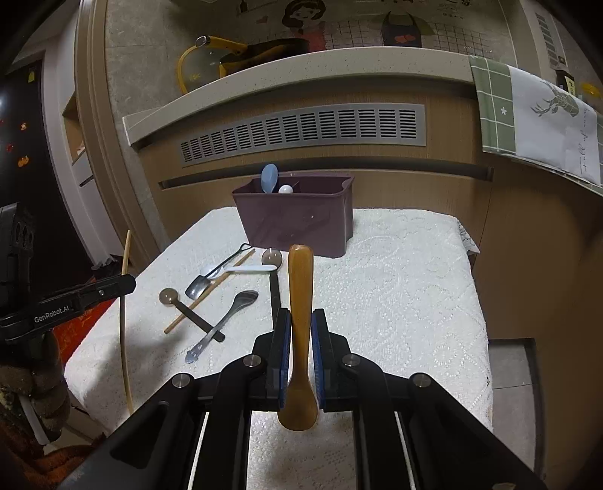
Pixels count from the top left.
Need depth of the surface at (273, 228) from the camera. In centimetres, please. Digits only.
36.4
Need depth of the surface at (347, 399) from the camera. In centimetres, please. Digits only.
6.0
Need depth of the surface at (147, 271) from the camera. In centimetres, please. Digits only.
40.4
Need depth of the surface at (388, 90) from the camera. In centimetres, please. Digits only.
30.9
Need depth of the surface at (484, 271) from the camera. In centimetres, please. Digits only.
42.9
